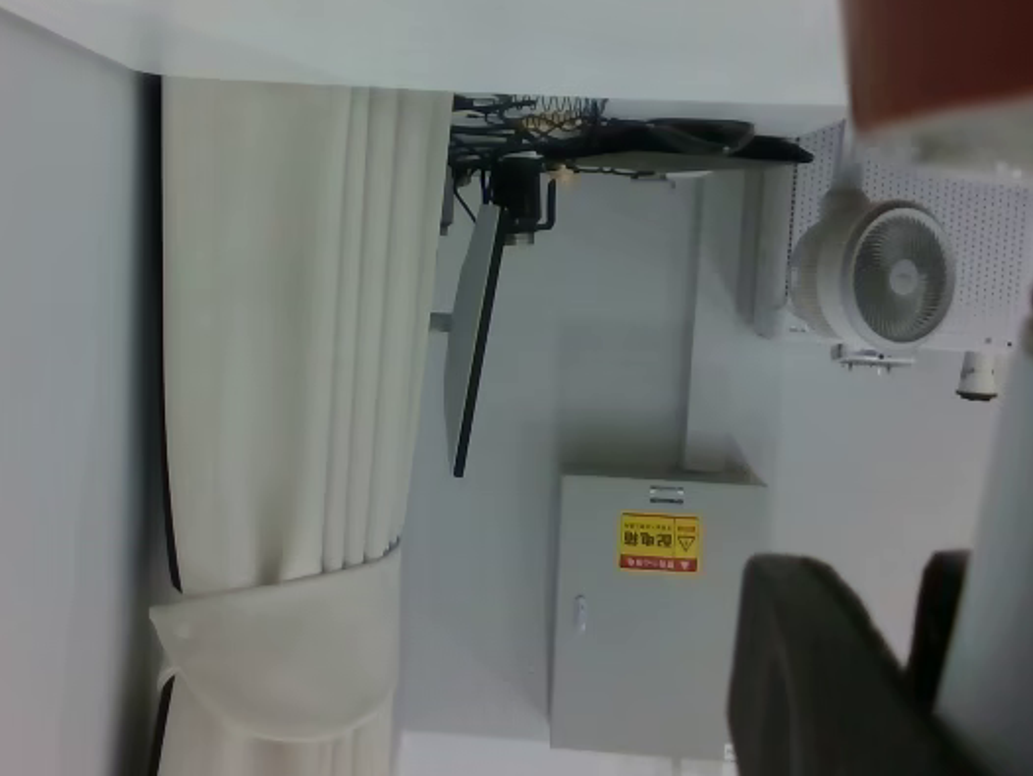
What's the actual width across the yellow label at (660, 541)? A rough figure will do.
approximately 0.2 m
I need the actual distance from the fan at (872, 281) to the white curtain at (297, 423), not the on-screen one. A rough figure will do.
approximately 2.4 m
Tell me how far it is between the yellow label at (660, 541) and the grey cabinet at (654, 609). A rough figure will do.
approximately 0.2 m
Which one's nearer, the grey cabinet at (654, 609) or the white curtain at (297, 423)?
the white curtain
